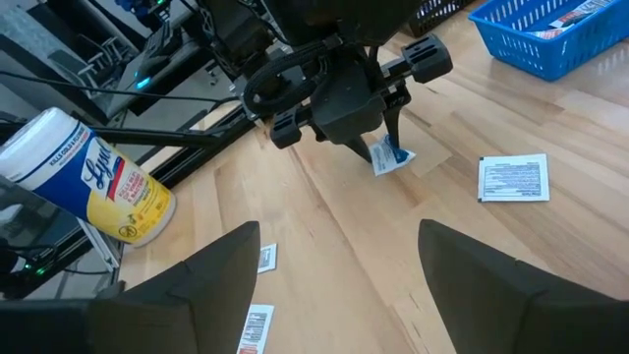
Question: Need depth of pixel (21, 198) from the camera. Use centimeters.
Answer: That's 161.8 cm.

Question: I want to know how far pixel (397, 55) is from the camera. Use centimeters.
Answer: Roughly 47.6 cm.

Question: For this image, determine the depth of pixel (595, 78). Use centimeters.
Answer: It's about 28.8 cm away.

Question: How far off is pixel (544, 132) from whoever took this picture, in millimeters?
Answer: 280 mm from the camera.

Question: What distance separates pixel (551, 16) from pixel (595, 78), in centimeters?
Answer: 11.5 cm or so.

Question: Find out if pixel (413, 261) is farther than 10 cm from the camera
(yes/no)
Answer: yes

